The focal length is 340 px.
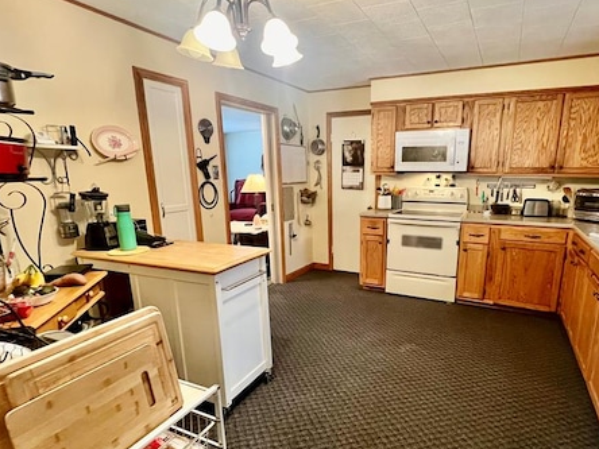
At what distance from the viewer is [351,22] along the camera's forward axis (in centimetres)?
254

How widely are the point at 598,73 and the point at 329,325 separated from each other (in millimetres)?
3425

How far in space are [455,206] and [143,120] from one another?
3163 millimetres

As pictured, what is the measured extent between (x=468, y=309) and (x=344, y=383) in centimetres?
182

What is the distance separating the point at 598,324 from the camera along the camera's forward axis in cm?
175

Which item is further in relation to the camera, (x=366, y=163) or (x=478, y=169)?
(x=366, y=163)

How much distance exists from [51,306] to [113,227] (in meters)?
0.90

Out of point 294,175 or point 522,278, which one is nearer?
point 522,278

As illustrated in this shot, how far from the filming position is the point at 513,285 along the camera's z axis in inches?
121

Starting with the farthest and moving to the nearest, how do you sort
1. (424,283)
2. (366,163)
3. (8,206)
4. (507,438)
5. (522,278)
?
(366,163) > (424,283) > (522,278) > (8,206) > (507,438)

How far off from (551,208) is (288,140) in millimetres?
3165

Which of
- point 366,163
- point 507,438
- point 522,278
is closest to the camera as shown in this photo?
point 507,438

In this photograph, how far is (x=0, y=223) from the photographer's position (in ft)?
6.84

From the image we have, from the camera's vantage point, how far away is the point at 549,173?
3.12 m

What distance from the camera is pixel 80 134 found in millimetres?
2535

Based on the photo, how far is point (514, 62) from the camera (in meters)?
3.22

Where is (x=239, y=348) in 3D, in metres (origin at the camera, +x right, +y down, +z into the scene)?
(-0.34, 0.76, 2.09)

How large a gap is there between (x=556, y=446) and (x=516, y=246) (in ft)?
6.45

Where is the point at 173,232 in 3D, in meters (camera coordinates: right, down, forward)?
(-1.04, 0.09, 3.17)

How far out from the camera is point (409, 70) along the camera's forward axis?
144 inches

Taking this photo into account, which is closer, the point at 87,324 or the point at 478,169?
the point at 87,324

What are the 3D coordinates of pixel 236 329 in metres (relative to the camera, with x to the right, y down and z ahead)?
(-0.35, 0.63, 2.07)

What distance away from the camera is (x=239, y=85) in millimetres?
3750
